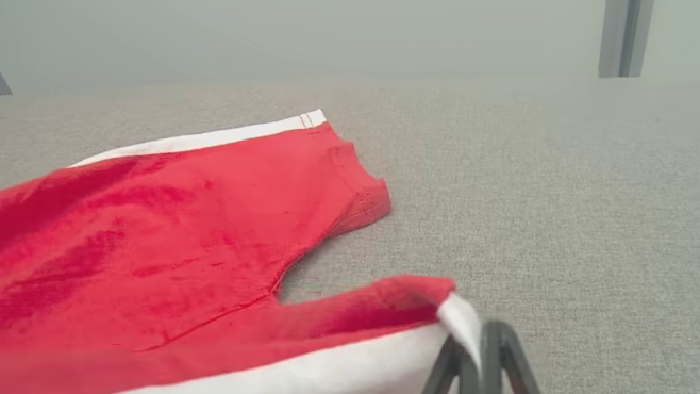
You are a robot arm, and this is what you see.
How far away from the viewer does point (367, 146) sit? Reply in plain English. Point (367, 146) sits about 391mm away.
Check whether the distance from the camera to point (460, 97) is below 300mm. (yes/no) no
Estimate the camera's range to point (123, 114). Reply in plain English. Point (123, 114) sits about 503mm away.
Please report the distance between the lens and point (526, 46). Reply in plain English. Maybe 760mm.
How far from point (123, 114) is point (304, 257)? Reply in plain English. Roughly 277mm in a straight line.
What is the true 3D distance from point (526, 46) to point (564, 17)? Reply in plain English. About 64mm apart.
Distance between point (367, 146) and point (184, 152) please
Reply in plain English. My estimate is 118mm.
